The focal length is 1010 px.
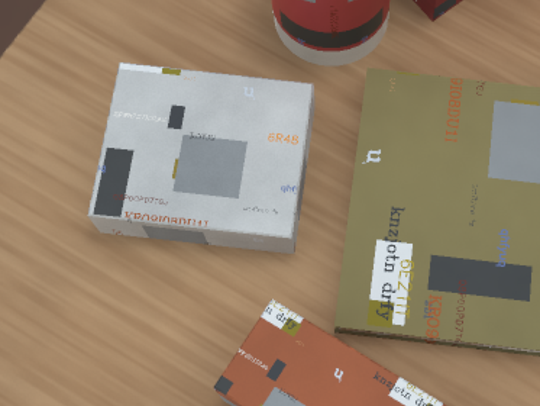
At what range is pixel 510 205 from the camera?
457 mm

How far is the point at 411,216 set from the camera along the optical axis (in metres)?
0.459

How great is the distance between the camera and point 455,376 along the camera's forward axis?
0.445 meters

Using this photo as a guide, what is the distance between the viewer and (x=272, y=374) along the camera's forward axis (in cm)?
41.5

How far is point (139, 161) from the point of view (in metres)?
0.464

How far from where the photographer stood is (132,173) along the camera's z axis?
1.515 feet

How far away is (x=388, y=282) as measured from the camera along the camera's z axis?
0.450 meters

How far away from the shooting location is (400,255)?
1.487 feet
